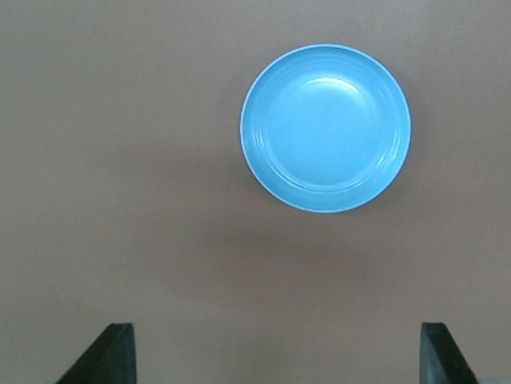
Does the TCP fall short of the blue plate at (326, 126) after 60 cm along its heading?
No
Does reaching the blue plate at (326, 126) mean moving the hand left or right?
Right
Using the camera on my hand, how far up or down is the blue plate at (326, 126) from where I point? Roughly is fine.
Up 5 cm
